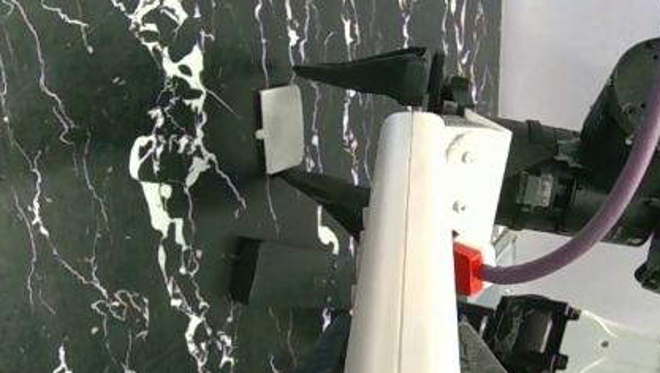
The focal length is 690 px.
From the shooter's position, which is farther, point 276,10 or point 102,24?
point 276,10

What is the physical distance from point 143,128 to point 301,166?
5.39 inches

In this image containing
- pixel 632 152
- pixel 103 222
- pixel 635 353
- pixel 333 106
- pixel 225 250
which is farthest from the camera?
pixel 635 353

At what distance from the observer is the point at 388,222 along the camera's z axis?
12.5 centimetres

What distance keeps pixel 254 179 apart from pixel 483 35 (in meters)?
0.396

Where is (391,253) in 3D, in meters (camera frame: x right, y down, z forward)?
(0.011, 0.011, 0.115)

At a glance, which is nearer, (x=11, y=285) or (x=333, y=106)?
(x=11, y=285)

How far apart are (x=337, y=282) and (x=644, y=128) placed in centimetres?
26.7

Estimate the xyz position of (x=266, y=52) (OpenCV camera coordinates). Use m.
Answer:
(-0.034, -0.075, 0.402)

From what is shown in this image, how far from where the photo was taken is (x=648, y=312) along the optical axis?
833 mm

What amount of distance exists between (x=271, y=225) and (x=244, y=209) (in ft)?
0.092

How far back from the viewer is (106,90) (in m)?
0.311

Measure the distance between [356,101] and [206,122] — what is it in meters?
0.159

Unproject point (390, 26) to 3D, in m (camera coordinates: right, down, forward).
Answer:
(0.047, -0.120, 0.528)

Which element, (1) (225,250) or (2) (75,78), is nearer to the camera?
(2) (75,78)

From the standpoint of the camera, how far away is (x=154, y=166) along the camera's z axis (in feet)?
1.113

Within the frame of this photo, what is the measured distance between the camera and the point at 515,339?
1.929 ft

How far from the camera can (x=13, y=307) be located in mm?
283

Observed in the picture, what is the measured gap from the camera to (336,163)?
19.14 inches

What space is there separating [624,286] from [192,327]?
0.655 metres

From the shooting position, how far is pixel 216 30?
36.5 centimetres

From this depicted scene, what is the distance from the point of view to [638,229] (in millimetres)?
336

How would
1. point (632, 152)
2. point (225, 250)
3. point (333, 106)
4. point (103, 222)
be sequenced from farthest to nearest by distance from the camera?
point (333, 106) > point (225, 250) > point (103, 222) > point (632, 152)
